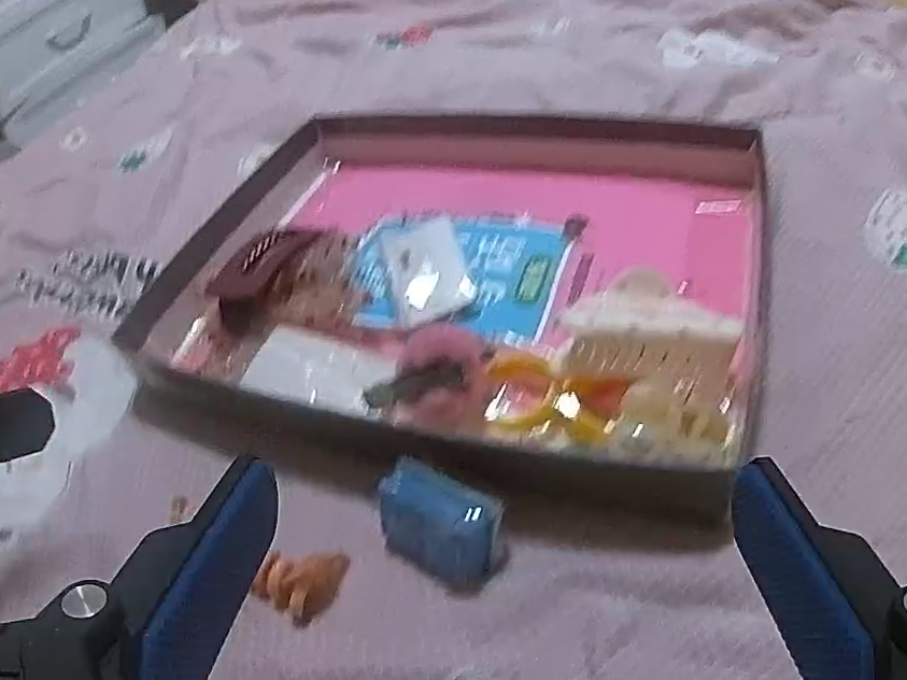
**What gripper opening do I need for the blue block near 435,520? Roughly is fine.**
5 centimetres

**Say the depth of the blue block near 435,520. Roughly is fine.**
21 centimetres

